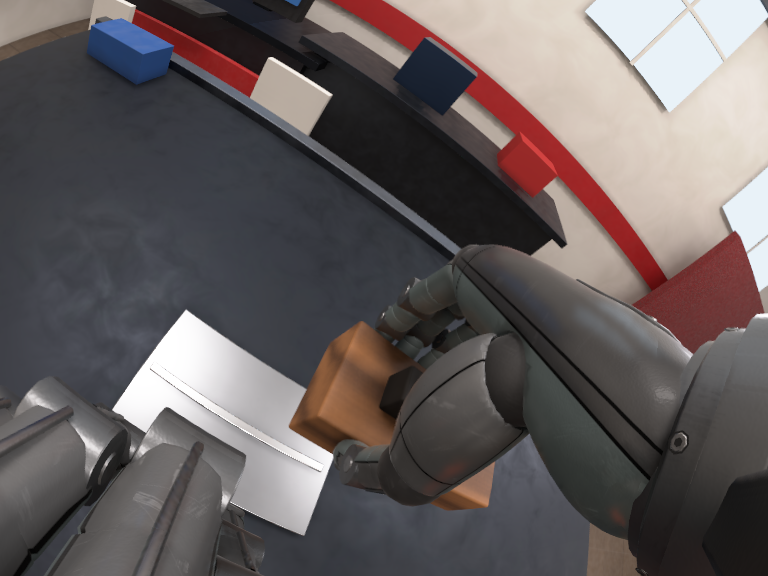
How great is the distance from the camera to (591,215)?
252.7cm

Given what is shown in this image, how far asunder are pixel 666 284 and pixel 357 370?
3201 millimetres

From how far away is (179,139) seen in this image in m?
0.551

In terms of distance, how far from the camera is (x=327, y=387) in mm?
180

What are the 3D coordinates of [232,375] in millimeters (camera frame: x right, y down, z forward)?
(-185, 107, 394)

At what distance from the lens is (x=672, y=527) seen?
3.3 centimetres

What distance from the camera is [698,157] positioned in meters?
1.859

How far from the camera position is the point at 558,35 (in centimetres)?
173.3

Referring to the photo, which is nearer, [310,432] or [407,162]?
[310,432]

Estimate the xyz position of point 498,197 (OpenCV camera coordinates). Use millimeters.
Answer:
(544, -430, 1571)

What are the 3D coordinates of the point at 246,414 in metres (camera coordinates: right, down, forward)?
(-0.164, 0.150, 0.378)

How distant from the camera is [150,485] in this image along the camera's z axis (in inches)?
1.47

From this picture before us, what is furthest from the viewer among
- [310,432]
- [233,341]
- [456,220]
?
[456,220]

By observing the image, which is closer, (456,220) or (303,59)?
(303,59)

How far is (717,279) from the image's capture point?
2018 millimetres

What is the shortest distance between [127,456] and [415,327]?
0.182m

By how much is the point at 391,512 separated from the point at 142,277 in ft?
1.524

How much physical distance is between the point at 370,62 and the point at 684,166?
2518 millimetres

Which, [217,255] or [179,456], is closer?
[179,456]

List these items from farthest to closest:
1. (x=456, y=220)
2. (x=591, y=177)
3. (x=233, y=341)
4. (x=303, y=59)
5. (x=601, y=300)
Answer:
(x=591, y=177) > (x=456, y=220) > (x=303, y=59) > (x=233, y=341) > (x=601, y=300)

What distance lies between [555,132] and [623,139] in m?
0.556

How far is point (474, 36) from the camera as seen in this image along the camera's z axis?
1917 mm

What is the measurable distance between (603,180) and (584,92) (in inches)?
28.44
